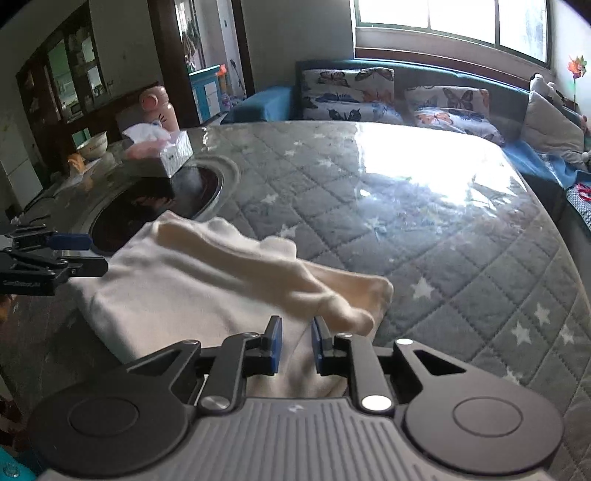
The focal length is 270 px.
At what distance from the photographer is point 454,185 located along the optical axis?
0.323 m

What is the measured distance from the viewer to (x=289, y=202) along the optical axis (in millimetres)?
324

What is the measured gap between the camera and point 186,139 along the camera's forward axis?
0.455 meters

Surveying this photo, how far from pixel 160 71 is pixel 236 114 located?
1452 mm

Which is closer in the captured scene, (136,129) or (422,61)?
(136,129)

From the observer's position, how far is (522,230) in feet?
0.812

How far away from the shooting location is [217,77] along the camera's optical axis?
296.8 cm

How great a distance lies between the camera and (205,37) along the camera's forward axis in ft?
9.927

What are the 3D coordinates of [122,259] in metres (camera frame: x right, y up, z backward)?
(-0.182, -0.004, -0.246)

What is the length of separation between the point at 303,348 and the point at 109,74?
10.417 feet

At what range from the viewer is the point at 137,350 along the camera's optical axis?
0.164m

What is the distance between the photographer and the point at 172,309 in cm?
20.0

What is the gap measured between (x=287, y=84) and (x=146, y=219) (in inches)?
73.02

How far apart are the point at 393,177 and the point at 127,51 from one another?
112.28 inches

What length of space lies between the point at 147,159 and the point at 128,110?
2.365m

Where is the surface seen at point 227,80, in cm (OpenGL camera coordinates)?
(-101.4, 259.4, -338.1)

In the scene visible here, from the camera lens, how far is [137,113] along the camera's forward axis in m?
2.009

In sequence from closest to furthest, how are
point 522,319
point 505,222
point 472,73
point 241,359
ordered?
point 241,359 → point 522,319 → point 505,222 → point 472,73

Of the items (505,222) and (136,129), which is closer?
(505,222)

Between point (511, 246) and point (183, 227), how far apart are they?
0.353 m

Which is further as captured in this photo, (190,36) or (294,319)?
(190,36)

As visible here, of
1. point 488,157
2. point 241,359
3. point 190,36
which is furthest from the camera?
point 190,36

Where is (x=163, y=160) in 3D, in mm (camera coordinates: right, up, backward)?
(-227, 164, -409)
